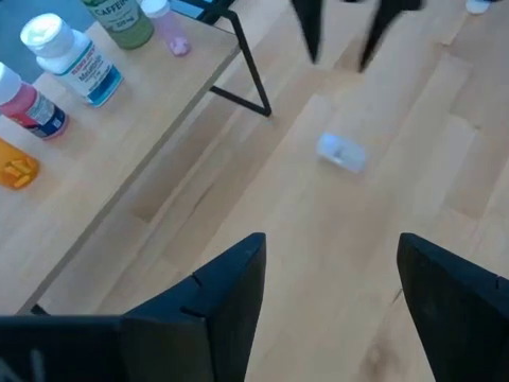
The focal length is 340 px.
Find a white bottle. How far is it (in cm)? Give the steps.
Location: (71, 58)
Endpoints: (56, 76), (86, 36)
Apparent span = sqrt((86 - 56)^2 + (76 - 36)^2) = 50 px
True span: about 4.8 cm
Depth = focal length * true span / apparent span = 340 * 4.8 / 50 = 32.6 cm
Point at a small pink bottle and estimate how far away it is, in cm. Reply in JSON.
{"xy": [168, 17], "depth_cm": 35.2}
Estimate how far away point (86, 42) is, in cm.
33.3
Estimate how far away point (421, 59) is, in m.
0.527
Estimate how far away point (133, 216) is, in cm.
48.2
